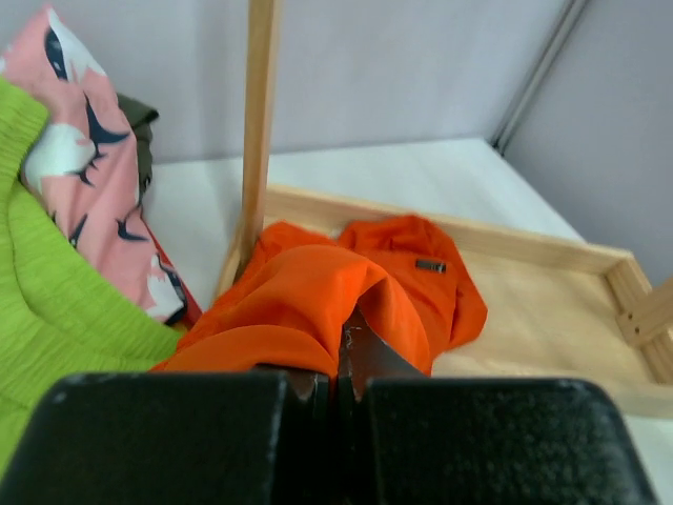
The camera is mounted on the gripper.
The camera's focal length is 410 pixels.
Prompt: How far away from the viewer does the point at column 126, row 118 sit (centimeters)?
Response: 44 centimetres, roughly.

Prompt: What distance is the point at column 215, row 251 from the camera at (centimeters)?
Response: Roughly 52 centimetres from the viewpoint.

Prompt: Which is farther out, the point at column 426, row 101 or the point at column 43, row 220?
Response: the point at column 426, row 101

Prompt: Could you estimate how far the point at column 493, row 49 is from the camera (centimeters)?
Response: It's roughly 71 centimetres from the lens.

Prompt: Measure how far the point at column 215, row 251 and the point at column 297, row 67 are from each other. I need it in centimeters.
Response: Looks like 29 centimetres.

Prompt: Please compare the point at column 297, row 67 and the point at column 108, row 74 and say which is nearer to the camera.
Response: the point at column 108, row 74

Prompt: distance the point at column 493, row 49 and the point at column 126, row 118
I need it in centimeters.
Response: Roughly 61 centimetres in a straight line.

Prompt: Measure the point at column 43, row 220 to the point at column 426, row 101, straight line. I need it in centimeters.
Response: Estimated: 61 centimetres.

